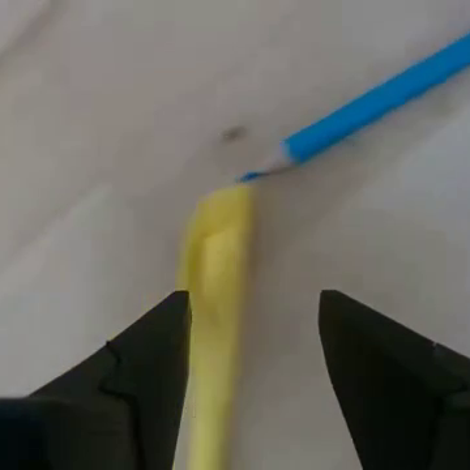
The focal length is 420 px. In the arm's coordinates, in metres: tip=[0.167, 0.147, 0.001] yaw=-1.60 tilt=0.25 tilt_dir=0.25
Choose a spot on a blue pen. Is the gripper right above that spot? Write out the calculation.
Blue pen: at (351, 118)
Spot straight below the gripper: (258, 297)
Gap right in the picture: about 0.025 m
Gap up in the picture: about 0.050 m
Picture right, in the arm's axes = (cos(yaw), sin(yaw)) = (cos(-1.60), sin(-1.60)) = (-0.029, -1.000)
Picture up, in the arm's axes = (-sin(yaw), cos(yaw)) = (1.000, -0.029)
Move = gap right * picture right + gap up * picture up = 0.025 * (-0.029, -1.000) + 0.050 * (1.000, -0.029) = (0.049, -0.026) m
Goal = tip + move = (0.167, 0.147) + (0.049, -0.026) = (0.216, 0.121) m
Length of the move = sqrt(0.049^2 + (-0.026)^2) = 0.055 m
Lined up (within 0.02 m)? 0.055 >= 0.02, so no
